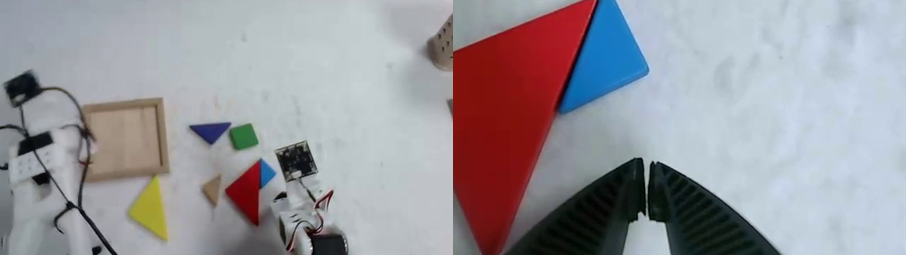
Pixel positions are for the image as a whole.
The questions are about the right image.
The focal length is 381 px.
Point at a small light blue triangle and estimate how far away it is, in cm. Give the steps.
Pixel: (606, 55)
Edges: (581, 48), (646, 73)
Apparent span = √((646 - 581)² + (73 - 48)²) = 70 px
Physical span ≈ 3.3 cm
Distance from the camera = focal length · physical span / apparent span = 381 · 3.3 / 70 = 18.0 cm
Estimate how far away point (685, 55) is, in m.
0.198
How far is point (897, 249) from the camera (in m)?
0.201
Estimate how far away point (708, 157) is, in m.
0.195
